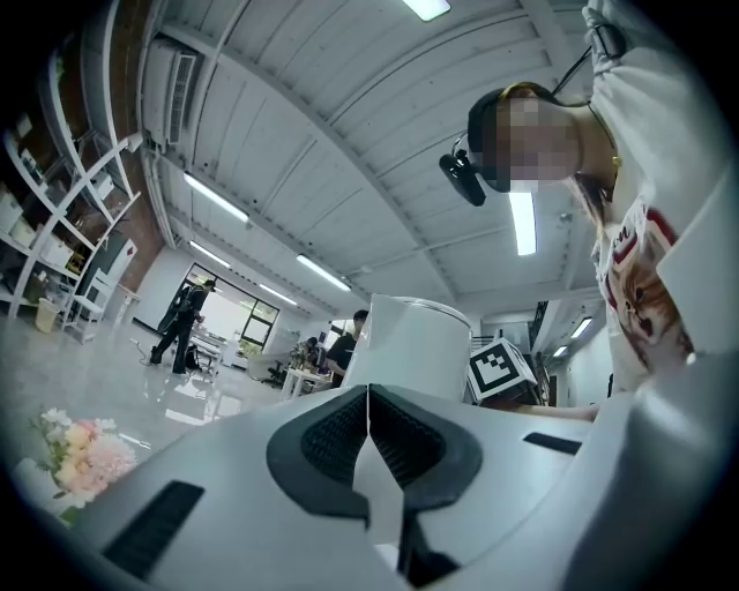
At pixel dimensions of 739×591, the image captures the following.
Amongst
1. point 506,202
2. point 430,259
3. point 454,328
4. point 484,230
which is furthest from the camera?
point 430,259

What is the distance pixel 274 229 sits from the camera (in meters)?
2.73

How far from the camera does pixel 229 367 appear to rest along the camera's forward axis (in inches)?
167.40

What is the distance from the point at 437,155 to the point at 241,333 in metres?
6.16

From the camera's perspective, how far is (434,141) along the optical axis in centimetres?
125.5

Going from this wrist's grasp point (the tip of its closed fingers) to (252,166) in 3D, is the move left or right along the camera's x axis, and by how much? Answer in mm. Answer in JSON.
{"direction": "left", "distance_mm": 1595}

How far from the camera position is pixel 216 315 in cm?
426.3

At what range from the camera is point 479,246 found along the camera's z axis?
7.234ft

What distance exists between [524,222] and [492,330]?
6734 mm

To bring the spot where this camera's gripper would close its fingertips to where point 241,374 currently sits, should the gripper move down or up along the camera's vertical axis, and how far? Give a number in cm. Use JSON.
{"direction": "down", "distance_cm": 220.6}

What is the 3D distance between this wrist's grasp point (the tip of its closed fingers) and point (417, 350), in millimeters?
49

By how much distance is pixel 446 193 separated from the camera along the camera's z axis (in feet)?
5.58

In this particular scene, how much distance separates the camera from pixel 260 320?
16.119ft

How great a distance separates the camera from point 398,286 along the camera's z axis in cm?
367.5

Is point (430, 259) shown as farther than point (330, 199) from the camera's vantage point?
Yes

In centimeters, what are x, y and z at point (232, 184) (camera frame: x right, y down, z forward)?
(-214.8, -177.8, 203.1)

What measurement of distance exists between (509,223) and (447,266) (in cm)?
117.5

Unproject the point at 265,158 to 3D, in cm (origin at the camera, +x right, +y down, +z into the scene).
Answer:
(-132.5, -175.7, 166.6)

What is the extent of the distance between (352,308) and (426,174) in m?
4.28

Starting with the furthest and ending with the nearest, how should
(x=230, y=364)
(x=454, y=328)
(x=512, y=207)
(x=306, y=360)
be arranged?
(x=230, y=364)
(x=306, y=360)
(x=512, y=207)
(x=454, y=328)

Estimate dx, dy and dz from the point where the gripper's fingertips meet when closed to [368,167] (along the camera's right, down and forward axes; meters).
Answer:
(-0.018, -1.466, 1.539)

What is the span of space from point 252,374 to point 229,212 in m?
4.35

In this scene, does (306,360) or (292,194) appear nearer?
(292,194)

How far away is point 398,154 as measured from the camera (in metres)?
1.46

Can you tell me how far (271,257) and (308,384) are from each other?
3.72m

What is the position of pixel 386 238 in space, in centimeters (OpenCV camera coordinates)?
(24.8, -89.3, 255.6)

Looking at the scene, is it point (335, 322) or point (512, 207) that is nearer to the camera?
point (512, 207)
